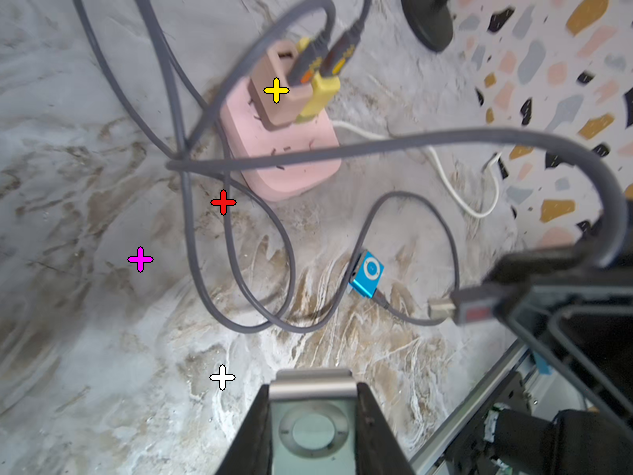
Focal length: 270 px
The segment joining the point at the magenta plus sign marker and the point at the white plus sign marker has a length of 10.1 centimeters.
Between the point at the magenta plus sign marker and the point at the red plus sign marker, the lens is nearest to the point at the magenta plus sign marker.
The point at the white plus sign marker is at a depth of 19.8 centimeters.
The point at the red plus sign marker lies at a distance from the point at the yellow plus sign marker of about 9.2 centimeters.
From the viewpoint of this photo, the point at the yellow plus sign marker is 19.3 centimeters away.
